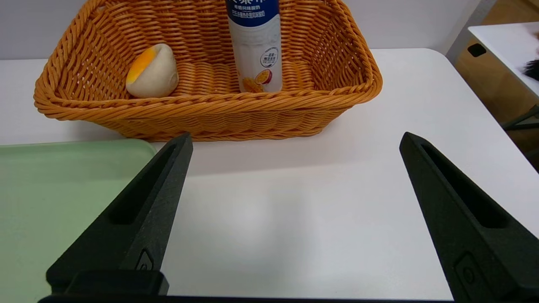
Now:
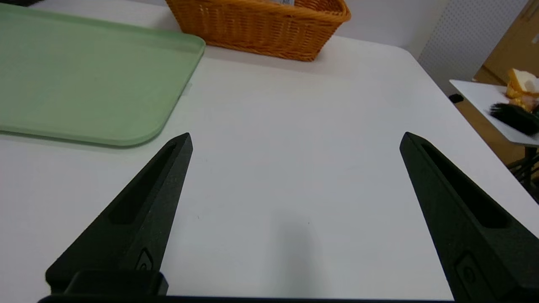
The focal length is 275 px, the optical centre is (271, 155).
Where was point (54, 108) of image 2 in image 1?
out of view
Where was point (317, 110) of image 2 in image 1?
[350, 264]
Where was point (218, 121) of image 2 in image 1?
out of view
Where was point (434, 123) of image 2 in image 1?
hidden
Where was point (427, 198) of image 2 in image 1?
on the gripper
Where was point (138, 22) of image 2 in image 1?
hidden
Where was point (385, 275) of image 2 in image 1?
out of view
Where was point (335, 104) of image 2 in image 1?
[372, 235]
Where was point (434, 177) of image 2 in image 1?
on the gripper
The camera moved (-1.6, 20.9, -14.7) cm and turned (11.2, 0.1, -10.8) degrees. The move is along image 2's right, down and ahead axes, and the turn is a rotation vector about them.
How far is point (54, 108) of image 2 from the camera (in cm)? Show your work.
Match in image 1: out of view, so can't triangulate
Depth ~ 27.6 cm
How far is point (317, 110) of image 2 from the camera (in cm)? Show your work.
Match in image 1: (350, 264)
Lens distortion: small
With the camera's turn undone = (350, 264) rotated by (-11.2, -0.1, 10.8) degrees = (329, 347)
Parallax in y = 347 - 110 = 237 px
Pixels from centre = 347 - 155 = 192 px
Depth = (focal length * move down - pixels from centre * move ahead) / parallax = (275 * 20.9 - 192 * (-14.7)) / 237 = (5747.5 - (-2822.4)) / 237 = 8569.9 / 237 = 36.2 cm
